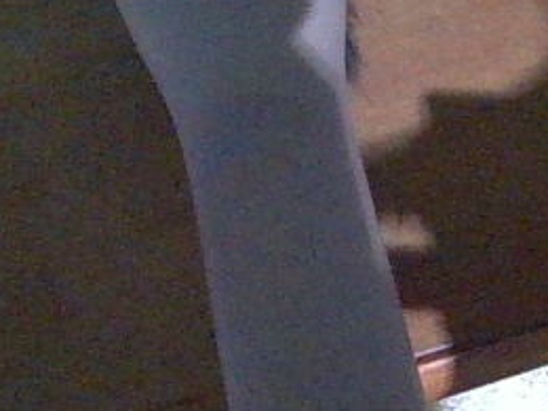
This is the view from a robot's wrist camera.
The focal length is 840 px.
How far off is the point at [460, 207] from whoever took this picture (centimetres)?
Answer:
16.9
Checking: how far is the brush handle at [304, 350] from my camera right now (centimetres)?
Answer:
10.1
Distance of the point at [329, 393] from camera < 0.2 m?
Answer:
yes
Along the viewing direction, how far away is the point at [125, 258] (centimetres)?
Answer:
16.9
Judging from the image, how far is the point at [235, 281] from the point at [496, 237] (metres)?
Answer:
0.078
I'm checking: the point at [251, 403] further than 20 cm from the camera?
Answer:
no
